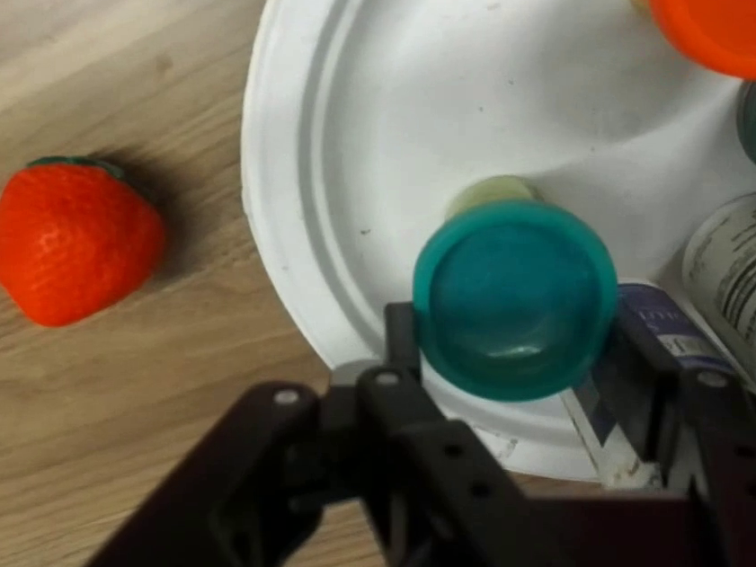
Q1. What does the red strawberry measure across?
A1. 0.044 m

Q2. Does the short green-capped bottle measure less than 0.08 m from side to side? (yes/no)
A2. yes

